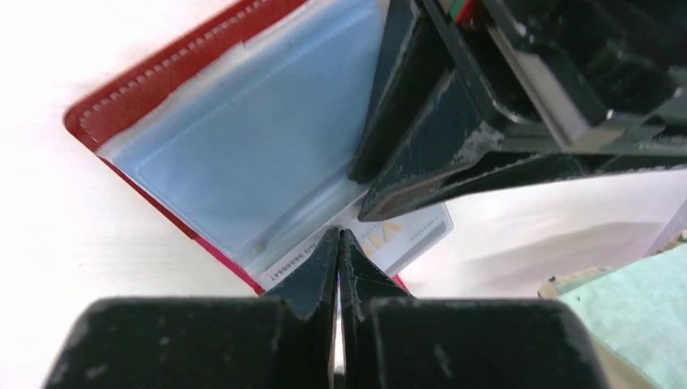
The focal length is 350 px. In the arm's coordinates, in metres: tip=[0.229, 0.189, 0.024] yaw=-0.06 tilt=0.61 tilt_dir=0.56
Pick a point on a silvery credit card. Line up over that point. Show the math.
Silvery credit card: at (394, 239)
Where the gripper would land: (319, 213)
Gap right in the image ≈ 0.029 m
Gap up in the image ≈ -0.011 m
Image right, in the arm's axes = (cos(yaw), sin(yaw)) = (cos(-0.06), sin(-0.06)) = (0.998, -0.060)
Image up, in the arm's axes = (-sin(yaw), cos(yaw)) = (0.060, 0.998)
Move = gap right × image right + gap up × image up = 0.029 × (0.998, -0.060) + (-0.011) × (0.060, 0.998) = (0.028, -0.013) m
Goal = tip + move = (0.229, 0.189) + (0.028, -0.013) = (0.257, 0.176) m
Distance to move = √(0.028² + (-0.013)²) = 0.031 m
Lined up before moving (within 0.02 m)? 0.031 ≥ 0.02, so no
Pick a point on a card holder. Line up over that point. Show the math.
Card holder: at (223, 126)
Where the gripper would land: (319, 213)
Gap right in the image ≈ -0.037 m
Gap up in the image ≈ 0.053 m
Image right, in the arm's axes = (cos(yaw), sin(yaw)) = (cos(-0.06), sin(-0.06)) = (0.998, -0.060)
Image up, in the arm's axes = (-sin(yaw), cos(yaw)) = (0.060, 0.998)
Move = gap right × image right + gap up × image up = -0.037 × (0.998, -0.060) + 0.053 × (0.060, 0.998) = (-0.034, 0.055) m
Goal = tip + move = (0.229, 0.189) + (-0.034, 0.055) = (0.195, 0.244) m
Distance to move = √((-0.034)² + 0.055²) = 0.065 m
Lined up before moving (within 0.02 m)? 0.065 ≥ 0.02, so no
